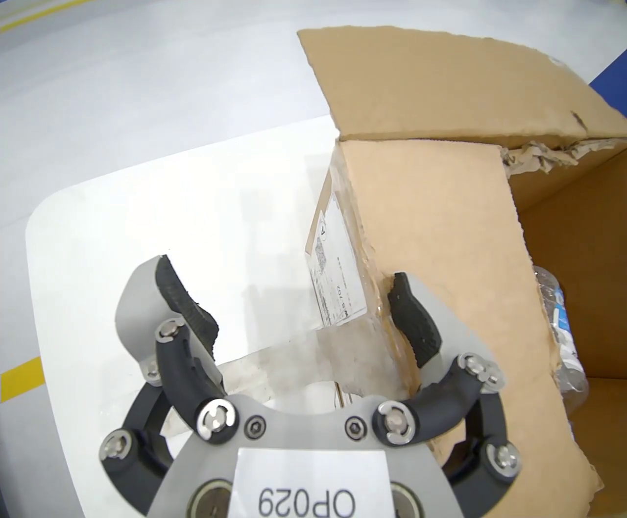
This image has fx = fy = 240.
Which would the camera see as farther away: the spot at pixel [410, 307] or the spot at pixel [201, 381]? Reply in plain English.
Answer:
The spot at pixel [410, 307] is more distant.
From the camera, how far is the spot at pixel [217, 287]? Reply in plain English.
Answer:
Roughly 9.6 inches from the viewpoint.
the spot at pixel [185, 108] vs the spot at pixel [449, 325], which is further away
Reply in plain English.
Answer:
The spot at pixel [185, 108].
Give me the range from the camera to the spot at pixel [240, 232]. Reply in plain English.
Answer:
10.5 inches, roughly.
